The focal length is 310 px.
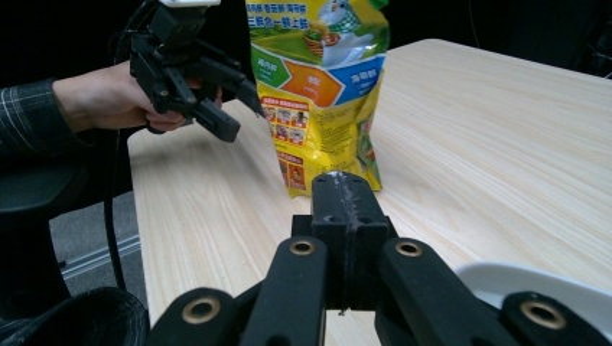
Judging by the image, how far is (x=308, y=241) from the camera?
72 mm

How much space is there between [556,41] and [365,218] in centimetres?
150.0

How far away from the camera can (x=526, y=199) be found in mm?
269

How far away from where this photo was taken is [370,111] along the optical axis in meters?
0.242

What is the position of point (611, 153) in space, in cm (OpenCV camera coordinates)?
(29.4, -1.9, 30.1)

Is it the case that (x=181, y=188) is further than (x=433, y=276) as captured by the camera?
Yes

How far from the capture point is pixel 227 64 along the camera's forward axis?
1.154 ft

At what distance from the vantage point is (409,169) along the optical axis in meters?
0.321

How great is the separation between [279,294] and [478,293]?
20.3 cm

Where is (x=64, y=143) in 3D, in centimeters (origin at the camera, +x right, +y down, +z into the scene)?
(-25.5, -3.1, 32.8)

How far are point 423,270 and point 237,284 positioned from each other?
0.665 feet

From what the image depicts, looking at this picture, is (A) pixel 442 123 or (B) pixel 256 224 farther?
(A) pixel 442 123

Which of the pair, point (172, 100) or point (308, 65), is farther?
point (172, 100)

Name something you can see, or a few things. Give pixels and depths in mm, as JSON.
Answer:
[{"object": "bag", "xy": [322, 87], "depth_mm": 221}]

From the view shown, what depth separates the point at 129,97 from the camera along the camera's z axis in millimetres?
312

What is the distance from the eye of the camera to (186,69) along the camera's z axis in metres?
0.312

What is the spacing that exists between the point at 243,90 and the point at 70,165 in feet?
0.652

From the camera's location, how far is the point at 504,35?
1255mm
